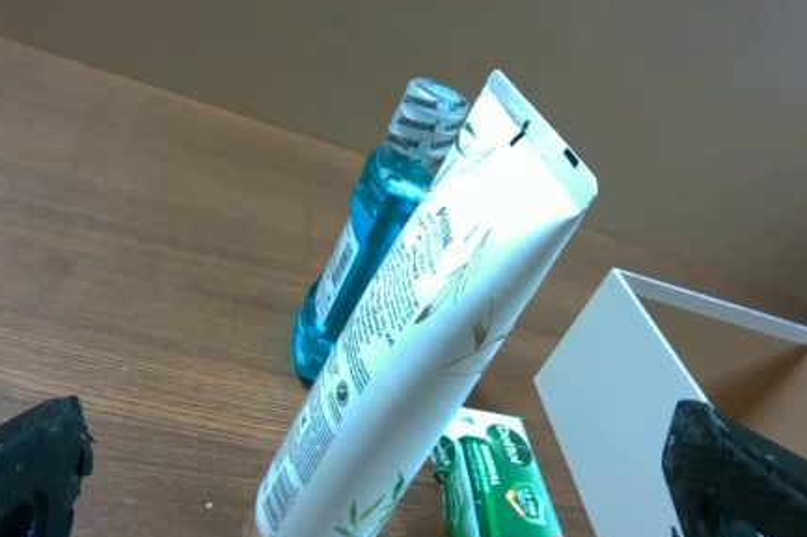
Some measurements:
Query: Assuming the teal mouthwash bottle located at (433, 112) and the toothpaste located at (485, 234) were identical in real size, which would cover more pixels, the toothpaste or the teal mouthwash bottle located at (433, 112)?
[A] the teal mouthwash bottle [B] the toothpaste
Result: B
Query: In a y-up frame laid over the photo, is the y component of the offset vector from the toothpaste toward the teal mouthwash bottle located at (433, 112) positive or negative?
[A] positive [B] negative
Result: A
